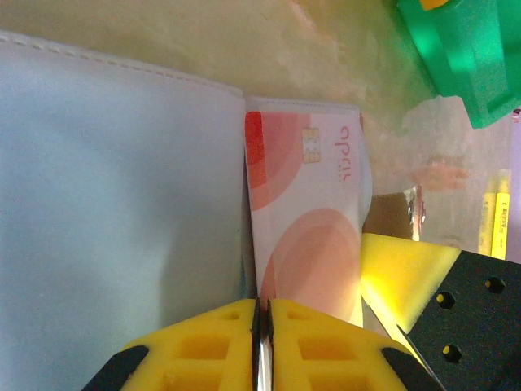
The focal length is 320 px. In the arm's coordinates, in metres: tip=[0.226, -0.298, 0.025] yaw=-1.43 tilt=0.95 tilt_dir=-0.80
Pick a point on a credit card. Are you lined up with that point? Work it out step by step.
Credit card: at (305, 220)
Spot straight below the gripper: (264, 295)
Gap right in the picture ≈ 0.014 m
Gap up in the picture ≈ 0.021 m
Picture right, in the arm's axes = (cos(yaw), sin(yaw)) = (cos(-1.43), sin(-1.43)) = (0.140, -0.990)
Picture up, in the arm's axes = (-sin(yaw), cos(yaw)) = (0.990, 0.140)
Move = gap right × picture right + gap up × picture up = 0.014 × (0.140, -0.990) + 0.021 × (0.990, 0.140) = (0.023, -0.011) m
New position = tip + move = (0.226, -0.298) + (0.023, -0.011) = (0.249, -0.309) m
Distance to move = √(0.023² + (-0.011)²) = 0.025 m
Lined up (within 0.02 m)? 0.025 ≥ 0.02, so no
